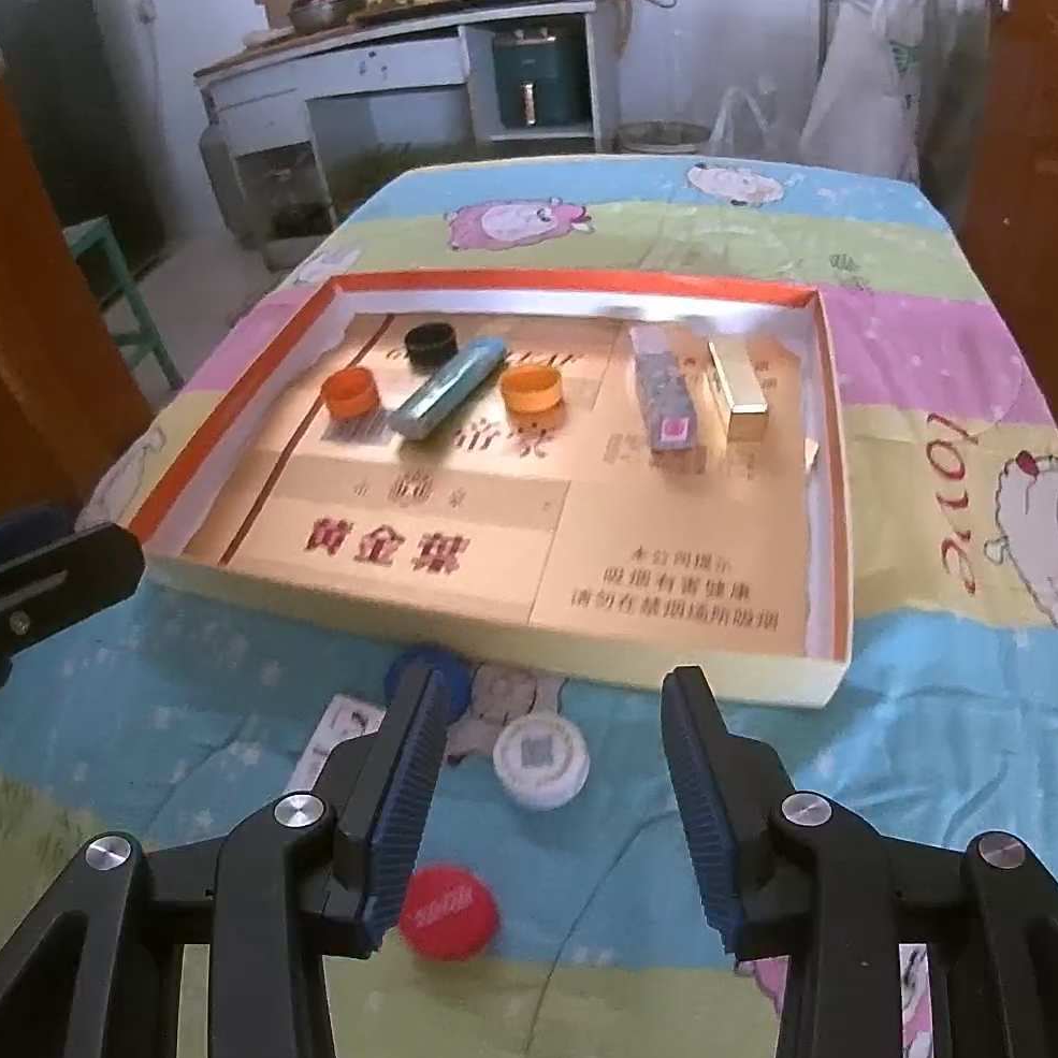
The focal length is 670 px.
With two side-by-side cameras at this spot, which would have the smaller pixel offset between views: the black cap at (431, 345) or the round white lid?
The black cap.

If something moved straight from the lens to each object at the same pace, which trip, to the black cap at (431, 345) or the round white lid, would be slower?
The black cap.

